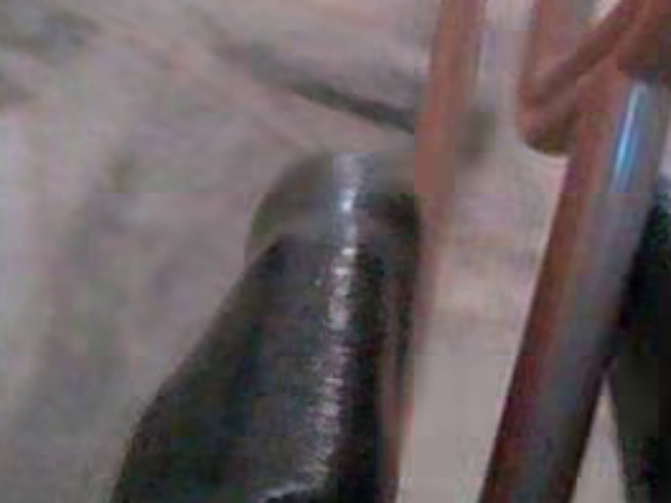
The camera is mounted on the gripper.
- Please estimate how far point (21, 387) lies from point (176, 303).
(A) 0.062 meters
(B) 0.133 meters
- (B)
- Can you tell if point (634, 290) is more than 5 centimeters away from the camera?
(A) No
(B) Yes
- (B)
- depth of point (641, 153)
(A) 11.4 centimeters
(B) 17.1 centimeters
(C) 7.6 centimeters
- (C)
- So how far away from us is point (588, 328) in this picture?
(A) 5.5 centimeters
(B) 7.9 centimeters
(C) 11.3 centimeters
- (B)
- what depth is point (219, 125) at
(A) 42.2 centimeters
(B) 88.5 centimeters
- (B)
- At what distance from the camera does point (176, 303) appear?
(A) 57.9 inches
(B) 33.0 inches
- (B)
